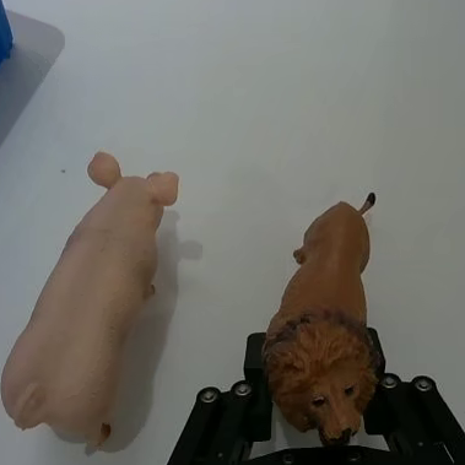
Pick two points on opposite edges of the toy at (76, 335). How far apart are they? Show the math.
Physical span ≈ 8.0 cm
Edge pixels: (50, 424), (125, 177)
Span in the image = sqrt((125 - 50)^2 + (424 - 177)^2) = 258 px
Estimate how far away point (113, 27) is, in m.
0.261
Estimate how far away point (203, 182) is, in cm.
22.1
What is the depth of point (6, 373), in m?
0.126
